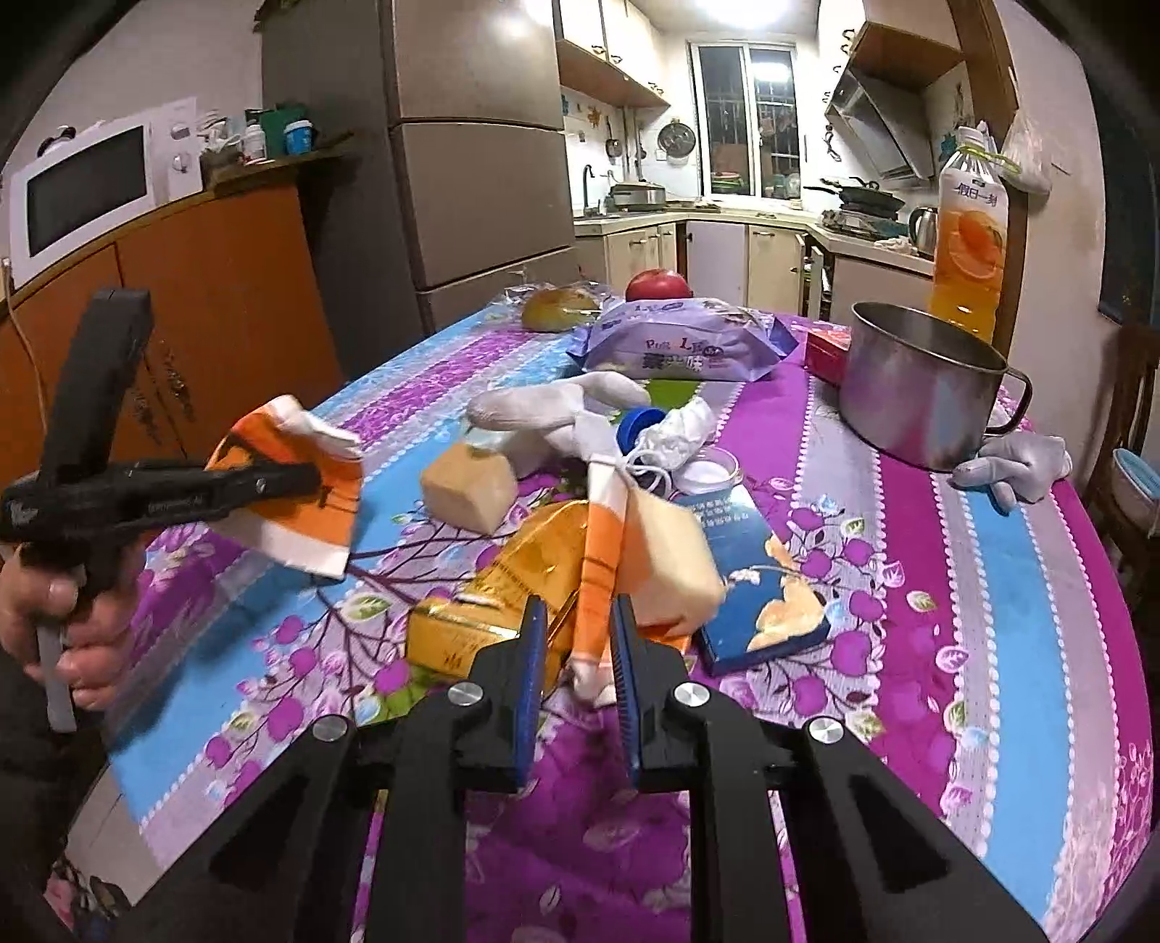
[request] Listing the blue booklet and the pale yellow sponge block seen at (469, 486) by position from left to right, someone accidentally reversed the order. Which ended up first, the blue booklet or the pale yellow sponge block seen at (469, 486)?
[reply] the blue booklet
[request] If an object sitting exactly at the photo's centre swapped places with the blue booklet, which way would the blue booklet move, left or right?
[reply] left
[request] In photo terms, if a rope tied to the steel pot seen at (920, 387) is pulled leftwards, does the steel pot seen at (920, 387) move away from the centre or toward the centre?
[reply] toward the centre
